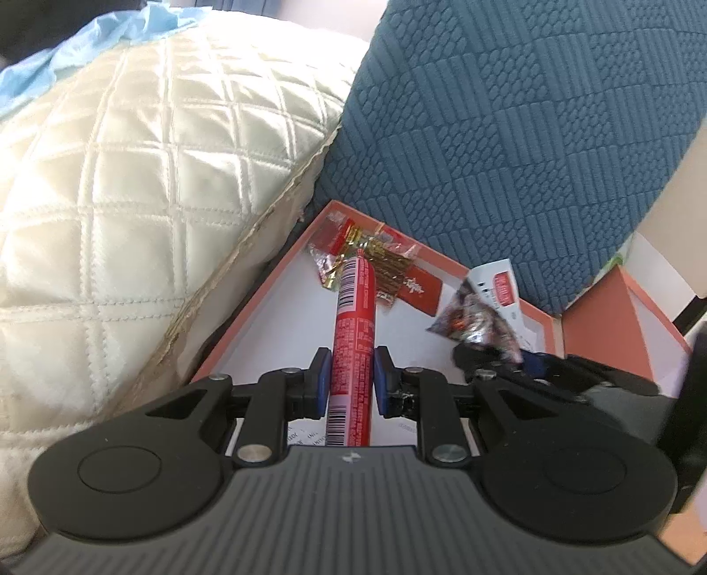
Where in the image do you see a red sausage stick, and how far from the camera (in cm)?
[354, 327], 15.4 cm

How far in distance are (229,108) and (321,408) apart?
0.22 meters

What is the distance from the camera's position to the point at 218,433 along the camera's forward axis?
0.08 m

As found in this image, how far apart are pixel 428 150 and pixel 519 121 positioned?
0.10 metres

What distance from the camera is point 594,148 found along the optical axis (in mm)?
258

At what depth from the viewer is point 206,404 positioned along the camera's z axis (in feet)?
0.25

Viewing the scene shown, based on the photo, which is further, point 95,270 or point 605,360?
point 605,360

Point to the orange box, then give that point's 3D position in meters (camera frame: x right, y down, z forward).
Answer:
(283,266), at (-0.062, -0.013, 0.290)

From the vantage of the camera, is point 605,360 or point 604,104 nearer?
point 604,104

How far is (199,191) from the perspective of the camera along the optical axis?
17.5 cm

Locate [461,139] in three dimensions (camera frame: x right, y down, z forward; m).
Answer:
(0.105, -0.139, 0.297)

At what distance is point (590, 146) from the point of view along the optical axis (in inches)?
10.13

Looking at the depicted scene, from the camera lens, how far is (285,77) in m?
0.27

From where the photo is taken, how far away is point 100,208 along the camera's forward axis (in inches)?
5.10

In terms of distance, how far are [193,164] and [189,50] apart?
18.8cm

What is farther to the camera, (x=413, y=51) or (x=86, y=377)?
(x=413, y=51)

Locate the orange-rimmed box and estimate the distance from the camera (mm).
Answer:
(248, 310), 252 mm

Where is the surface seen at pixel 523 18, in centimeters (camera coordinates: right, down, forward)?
(15.0, -23.3, 19.8)

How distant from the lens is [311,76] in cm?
29.4

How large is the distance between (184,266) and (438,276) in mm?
269
